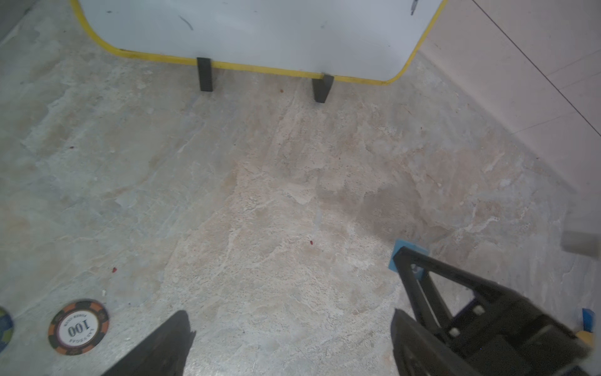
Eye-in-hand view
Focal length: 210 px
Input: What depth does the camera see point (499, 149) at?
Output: The camera is 37.8 centimetres from point (499, 149).
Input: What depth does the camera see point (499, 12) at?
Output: The camera is 28.8 centimetres from point (499, 12).
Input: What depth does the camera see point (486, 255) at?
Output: The camera is 34.0 centimetres from point (486, 255).
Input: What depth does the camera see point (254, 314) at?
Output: The camera is 22.2 centimetres from point (254, 314).
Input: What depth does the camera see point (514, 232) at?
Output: The camera is 36.8 centimetres from point (514, 232).
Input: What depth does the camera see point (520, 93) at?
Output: The camera is 36.1 centimetres from point (520, 93).
